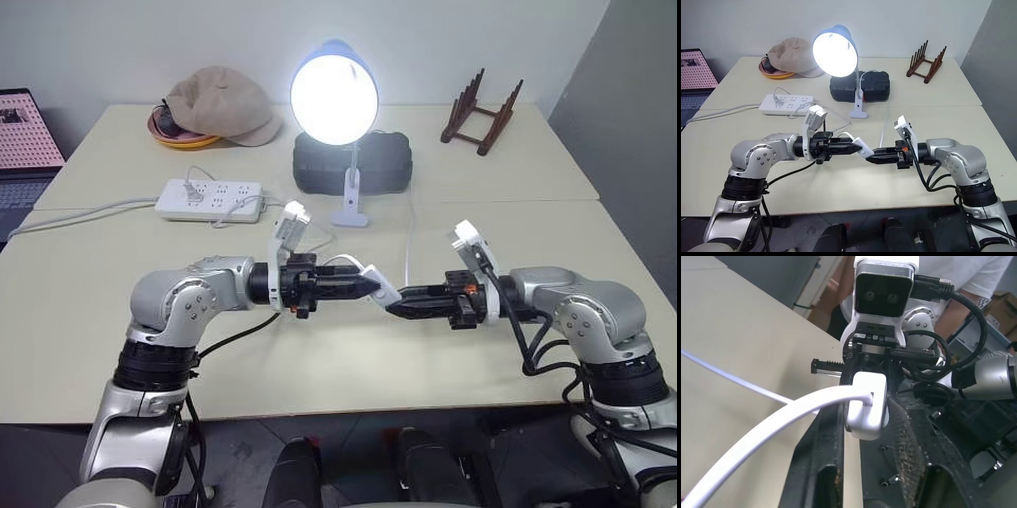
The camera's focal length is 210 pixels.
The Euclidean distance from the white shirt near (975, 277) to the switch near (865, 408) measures 0.79 m.
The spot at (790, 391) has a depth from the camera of 0.30 m.
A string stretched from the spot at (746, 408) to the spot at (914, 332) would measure 0.21 m.
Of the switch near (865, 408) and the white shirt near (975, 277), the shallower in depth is the switch.
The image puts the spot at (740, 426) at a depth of 0.21 m.
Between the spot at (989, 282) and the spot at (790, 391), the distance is 0.73 m.
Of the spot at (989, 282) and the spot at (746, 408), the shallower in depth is the spot at (746, 408).
